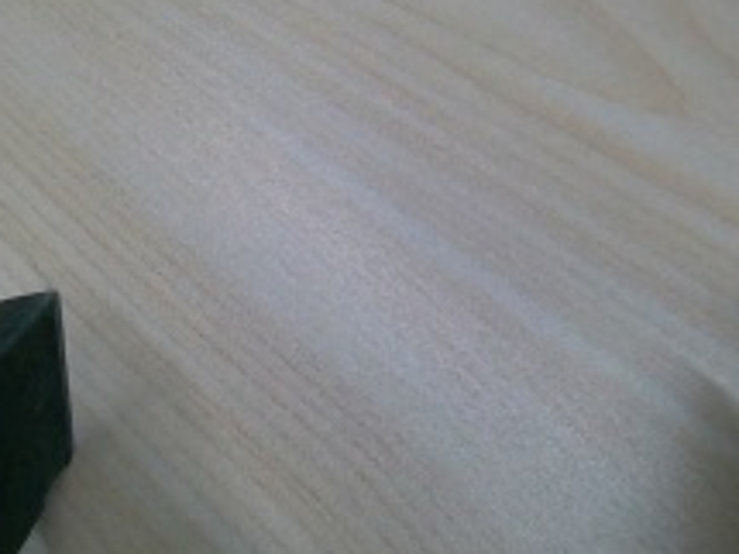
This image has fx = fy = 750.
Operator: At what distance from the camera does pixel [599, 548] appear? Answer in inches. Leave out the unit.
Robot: 4
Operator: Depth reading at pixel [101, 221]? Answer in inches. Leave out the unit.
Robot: 4
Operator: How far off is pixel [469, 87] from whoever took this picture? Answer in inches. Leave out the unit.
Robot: 5
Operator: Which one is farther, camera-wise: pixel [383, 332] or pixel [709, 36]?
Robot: pixel [709, 36]
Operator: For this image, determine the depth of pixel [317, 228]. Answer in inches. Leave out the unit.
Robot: 4
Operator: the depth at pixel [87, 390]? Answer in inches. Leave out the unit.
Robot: 4
